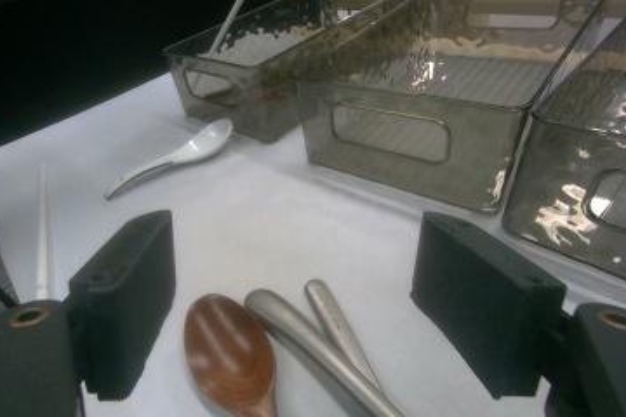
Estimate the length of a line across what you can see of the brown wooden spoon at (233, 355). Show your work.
Real span ≈ 4.4 cm
Opposite edges: (185, 355), (273, 355)
Apparent span = 273 - 185 = 88 px
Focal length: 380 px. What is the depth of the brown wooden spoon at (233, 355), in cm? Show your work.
Distance = focal length * real span / apparent span = 380 * 4.4 / 88 = 19.0 cm
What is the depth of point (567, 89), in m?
0.21
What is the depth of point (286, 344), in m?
0.20
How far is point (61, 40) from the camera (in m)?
1.02
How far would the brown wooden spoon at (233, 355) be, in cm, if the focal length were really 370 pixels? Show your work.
Distance = focal length * real span / apparent span = 370 * 4.4 / 88 = 18.5 cm
